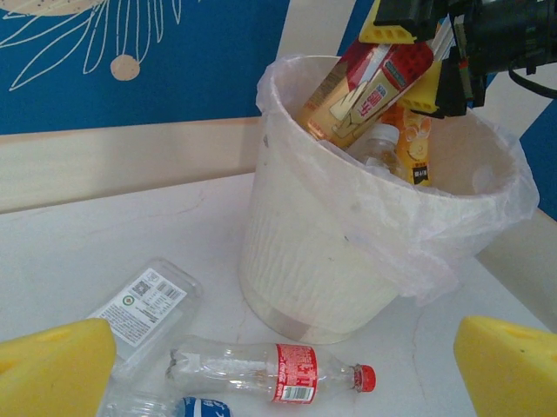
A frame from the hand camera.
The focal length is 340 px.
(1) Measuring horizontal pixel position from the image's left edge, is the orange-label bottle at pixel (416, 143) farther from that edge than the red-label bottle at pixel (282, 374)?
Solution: yes
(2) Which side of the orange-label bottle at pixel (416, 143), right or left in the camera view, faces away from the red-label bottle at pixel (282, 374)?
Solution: right
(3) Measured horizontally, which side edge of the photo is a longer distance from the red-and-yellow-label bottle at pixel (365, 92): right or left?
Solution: left
